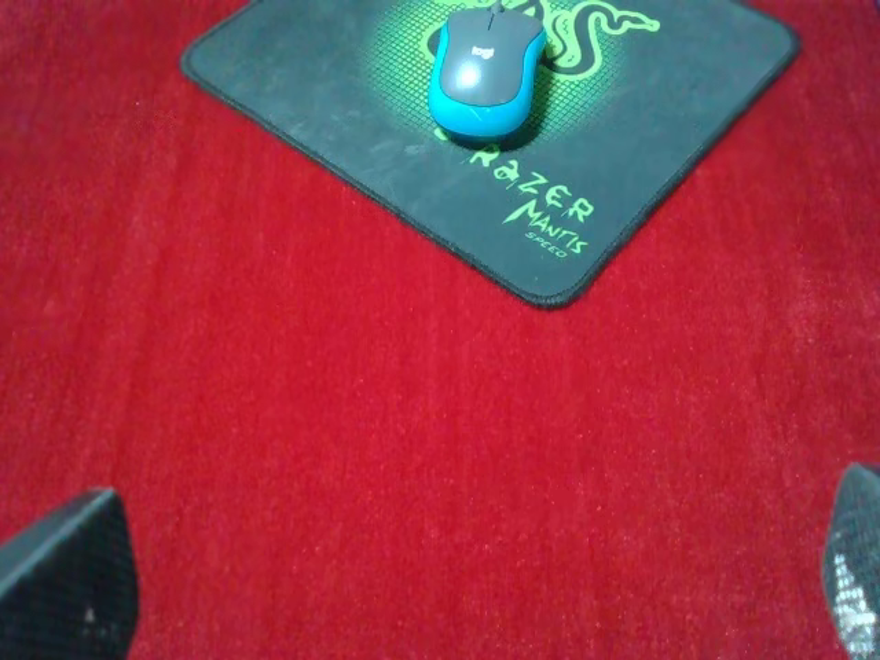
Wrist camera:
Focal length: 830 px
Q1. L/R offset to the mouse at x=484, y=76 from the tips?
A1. right 0.017 meters

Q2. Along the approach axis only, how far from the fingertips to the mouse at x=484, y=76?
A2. 0.340 meters

